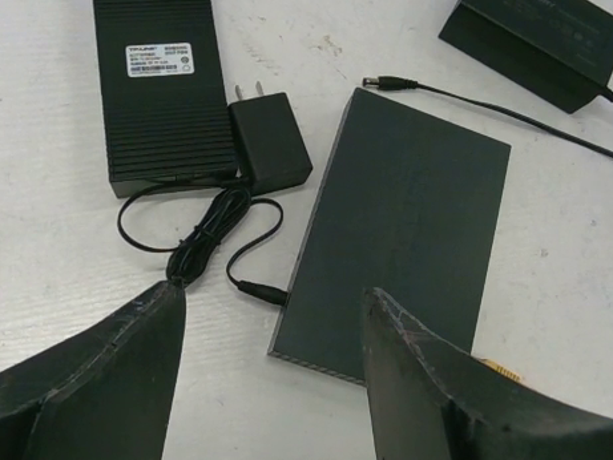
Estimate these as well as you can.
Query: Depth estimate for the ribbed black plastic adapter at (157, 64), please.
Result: 31.6 cm
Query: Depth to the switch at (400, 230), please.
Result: 31.3 cm
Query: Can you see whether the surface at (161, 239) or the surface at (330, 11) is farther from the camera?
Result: the surface at (330, 11)
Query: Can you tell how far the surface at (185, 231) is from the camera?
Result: 31.6 cm
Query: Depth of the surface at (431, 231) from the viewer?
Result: 31.6 cm
